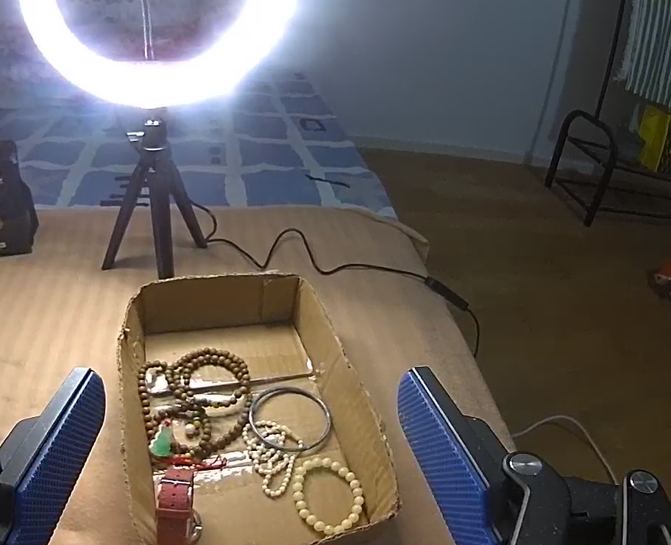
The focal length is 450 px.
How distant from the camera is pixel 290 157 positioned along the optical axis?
868 millimetres

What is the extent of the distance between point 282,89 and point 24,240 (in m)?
0.98

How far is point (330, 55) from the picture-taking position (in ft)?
5.22

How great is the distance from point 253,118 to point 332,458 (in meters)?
0.88

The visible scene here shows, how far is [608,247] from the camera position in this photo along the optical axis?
4.878 ft

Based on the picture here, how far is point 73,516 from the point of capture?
26.1 centimetres

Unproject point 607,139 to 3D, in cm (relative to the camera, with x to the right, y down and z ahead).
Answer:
(133.7, -59.9, 182.7)

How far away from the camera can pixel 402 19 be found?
60.88 inches

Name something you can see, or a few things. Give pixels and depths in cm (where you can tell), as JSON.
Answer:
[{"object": "green pendant", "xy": [162, 443], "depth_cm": 32.0}, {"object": "red-strap watch", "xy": [174, 513], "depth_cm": 23.4}, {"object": "clothes rack", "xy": [620, 26]}, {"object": "shallow cardboard box", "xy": [357, 410], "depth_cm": 34.7}, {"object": "tripod", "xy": [161, 211], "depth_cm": 43.2}, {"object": "cream bead bracelet", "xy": [329, 495]}]

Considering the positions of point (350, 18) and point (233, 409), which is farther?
point (350, 18)

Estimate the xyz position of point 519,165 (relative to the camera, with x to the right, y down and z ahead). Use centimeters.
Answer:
(88.9, -48.9, 199.1)

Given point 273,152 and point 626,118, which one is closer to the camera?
point 273,152

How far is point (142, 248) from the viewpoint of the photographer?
1.772ft

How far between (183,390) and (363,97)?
5.230ft

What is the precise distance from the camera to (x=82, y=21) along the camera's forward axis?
318 mm

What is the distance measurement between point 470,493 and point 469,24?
190.9 cm

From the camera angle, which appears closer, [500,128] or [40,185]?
[40,185]

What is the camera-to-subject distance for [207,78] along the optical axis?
36.6 cm
